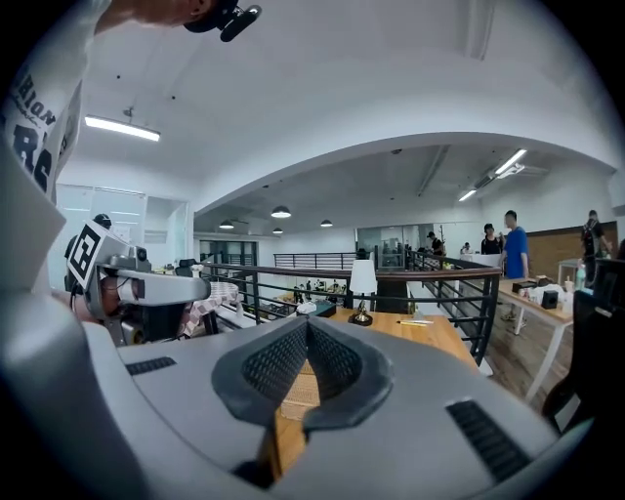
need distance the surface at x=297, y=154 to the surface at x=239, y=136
~5.2 ft
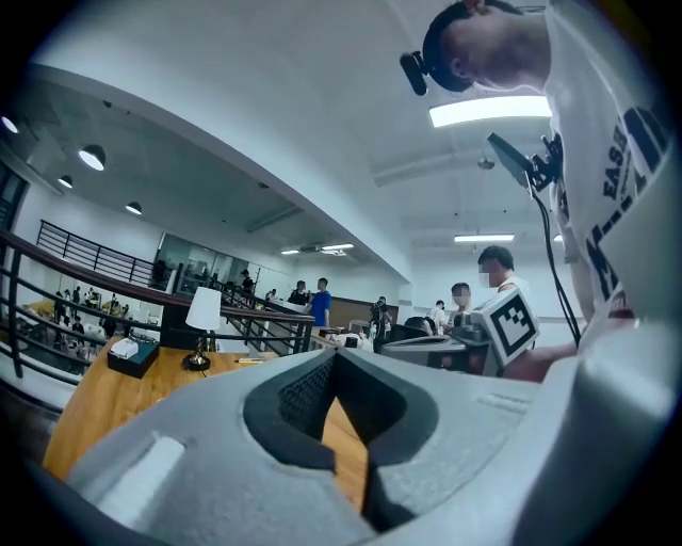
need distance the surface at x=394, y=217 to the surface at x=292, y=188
~8.7 ft
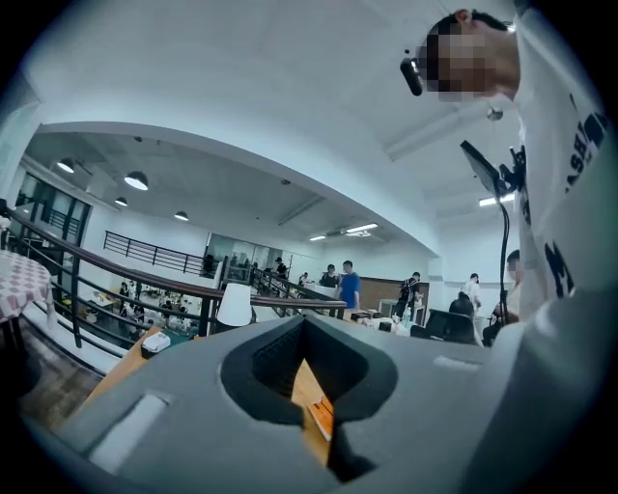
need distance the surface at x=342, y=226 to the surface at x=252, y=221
~11.9 ft
